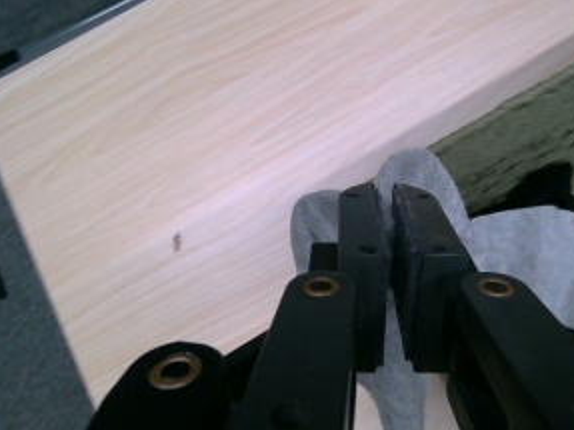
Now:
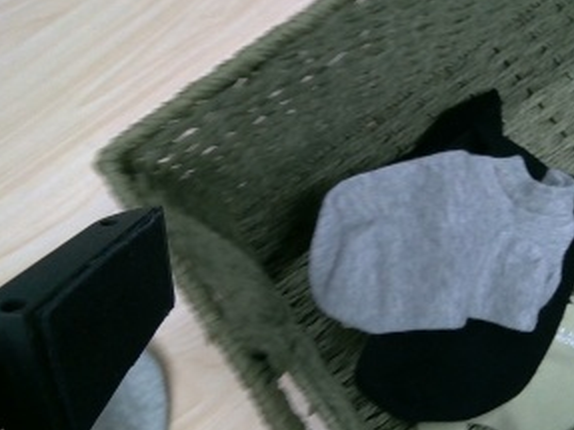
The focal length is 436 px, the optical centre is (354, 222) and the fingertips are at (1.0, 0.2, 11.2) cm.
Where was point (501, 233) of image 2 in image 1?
out of view
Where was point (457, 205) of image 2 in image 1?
[548, 242]
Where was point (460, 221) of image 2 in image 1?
[550, 254]
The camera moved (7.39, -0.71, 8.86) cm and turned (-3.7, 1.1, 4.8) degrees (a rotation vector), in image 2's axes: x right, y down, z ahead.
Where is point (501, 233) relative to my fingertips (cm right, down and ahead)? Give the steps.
Match in image 1: out of view, so can't triangulate
Estimated depth ≈ 19.3 cm
Right of the camera = (x - centre x) × depth / focal length = (501 - 354) × 19.3 / 436 = 6.5 cm
Down from the camera = (y - centre y) × depth / focal length = (233 - 222) × 19.3 / 436 = 0.5 cm
Offset = (right, down, depth) - fingertips = (6.5, 0.5, 19.3) - (1.0, 0.2, 11.2) = (5.5, 0.3, 8.1) cm
Would closing now pinch that exact spot? no
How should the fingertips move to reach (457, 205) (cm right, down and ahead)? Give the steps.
Match in image 1: (548, 242)
Lens distortion: small
Corrected for the turn = (548, 242) rotated by (3.7, -1.1, -4.8) degrees = (538, 198)
Shift in x = 538 - 457 = 81 px
Pixels from centre = 538 - 354 = 184 px
Depth = (focal length × move right - pixels from centre × move ahead) / shift = (436 × 7.39 - 184 × 8.86) / 81 = (3222.04 - 1630.24) / 81 = 1591.8 / 81 = 19.7 cm
Right of the camera = (x - centre x) × depth / focal length = (457 - 354) × 19.7 / 436 = 4.7 cm
Down from the camera = (y - centre y) × depth / focal length = (205 - 222) × 19.7 / 436 = -0.8 cm
Offset = (right, down, depth) - fingertips = (4.7, -0.8, 19.7) - (1.0, 0.2, 11.2) = (3.7, -1.0, 8.5) cm
Would closing now pinch that exact spot? no
